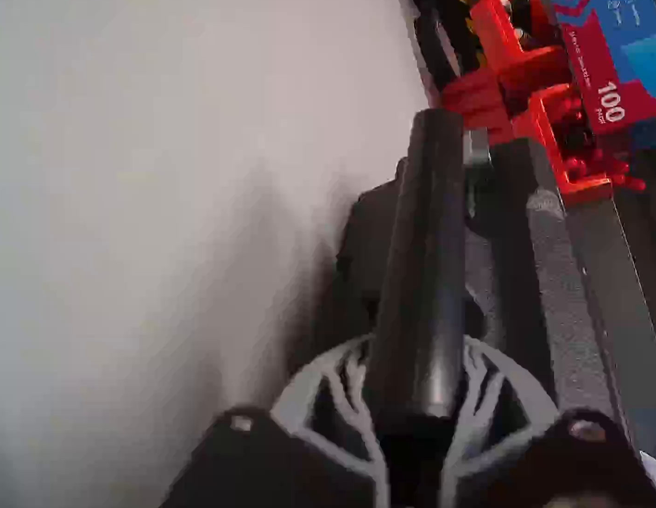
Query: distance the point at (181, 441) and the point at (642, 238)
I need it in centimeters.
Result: Just about 56.0 cm.
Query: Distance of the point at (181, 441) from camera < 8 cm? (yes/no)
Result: No.
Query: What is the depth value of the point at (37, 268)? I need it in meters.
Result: About 0.116 m from the camera.
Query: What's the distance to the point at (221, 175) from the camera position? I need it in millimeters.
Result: It's 180 mm away.
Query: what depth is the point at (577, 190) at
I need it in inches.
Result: It's 14.6 in away.
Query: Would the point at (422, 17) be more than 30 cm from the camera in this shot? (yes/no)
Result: Yes.
